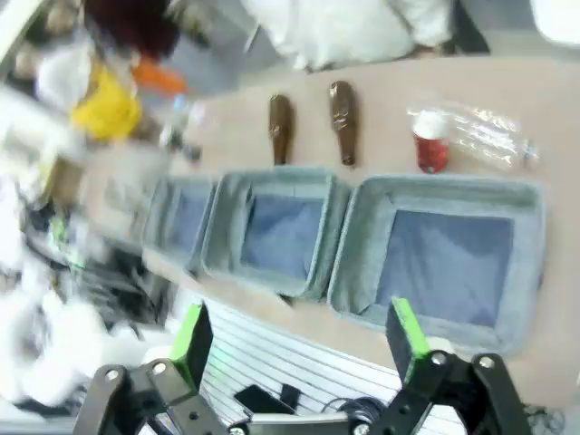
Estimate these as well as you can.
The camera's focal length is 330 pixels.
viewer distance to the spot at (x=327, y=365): 680 millimeters
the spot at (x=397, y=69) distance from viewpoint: 616 millimeters
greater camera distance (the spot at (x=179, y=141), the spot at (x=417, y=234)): the spot at (x=179, y=141)
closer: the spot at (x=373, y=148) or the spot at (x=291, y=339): the spot at (x=373, y=148)
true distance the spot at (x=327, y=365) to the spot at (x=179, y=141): 737 millimeters
